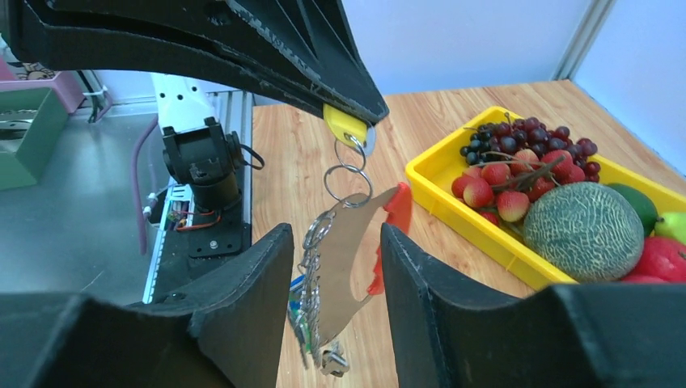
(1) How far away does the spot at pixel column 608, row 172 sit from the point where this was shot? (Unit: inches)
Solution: about 19.8 inches
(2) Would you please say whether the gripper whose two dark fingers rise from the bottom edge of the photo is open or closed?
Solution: The gripper is open.
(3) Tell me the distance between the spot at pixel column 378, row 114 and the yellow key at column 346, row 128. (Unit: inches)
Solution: about 0.7 inches
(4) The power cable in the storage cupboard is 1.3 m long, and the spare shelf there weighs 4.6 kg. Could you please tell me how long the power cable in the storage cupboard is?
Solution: The power cable in the storage cupboard is 1.3 m long.
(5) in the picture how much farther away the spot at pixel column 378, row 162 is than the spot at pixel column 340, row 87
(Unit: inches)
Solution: about 17.8 inches
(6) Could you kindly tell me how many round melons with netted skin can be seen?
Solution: One melon.
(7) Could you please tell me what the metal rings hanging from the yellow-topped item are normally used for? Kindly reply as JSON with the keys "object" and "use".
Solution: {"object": "metal key rings", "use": "holding keys and keychain items together"}
